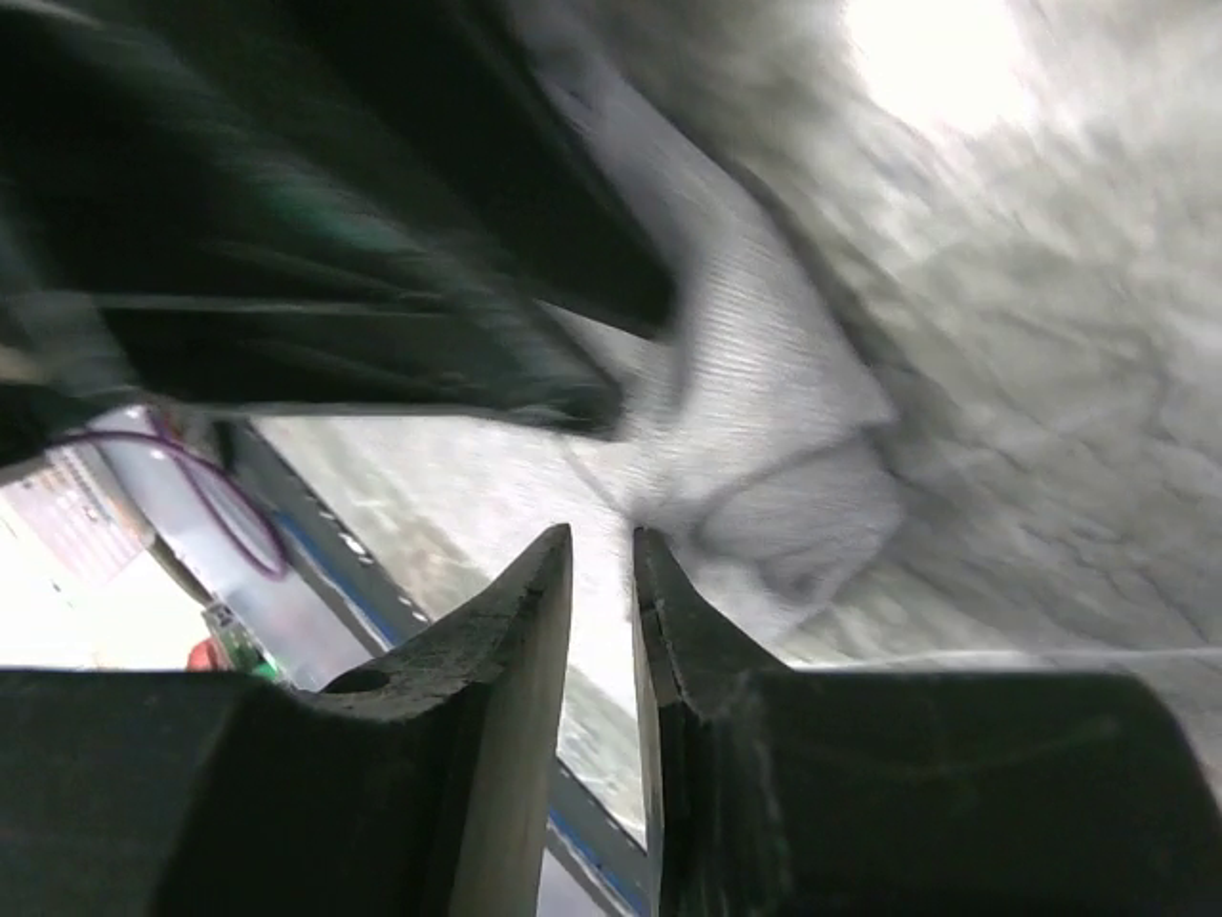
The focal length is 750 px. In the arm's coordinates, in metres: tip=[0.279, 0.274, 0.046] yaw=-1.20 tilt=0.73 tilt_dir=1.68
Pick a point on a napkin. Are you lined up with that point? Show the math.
Napkin: at (764, 381)
Spot straight below the gripper: (689, 473)
Offset right in the image: about 0.017 m
Offset up in the image: about 0.032 m
Image right, in the arm's axes = (cos(yaw), sin(yaw)) = (cos(-1.20), sin(-1.20)) = (0.362, -0.932)
Image up, in the arm's axes = (-sin(yaw), cos(yaw)) = (0.932, 0.362)
Move = offset right * image right + offset up * image up = 0.017 * (0.362, -0.932) + 0.032 * (0.932, 0.362) = (0.036, -0.004) m
Target = tip + move = (0.279, 0.274) + (0.036, -0.004) = (0.315, 0.270) m
Length of the move = sqrt(0.036^2 + (-0.004)^2) = 0.036 m
Lined up (within 0.02 m)? 0.036 >= 0.02, so no
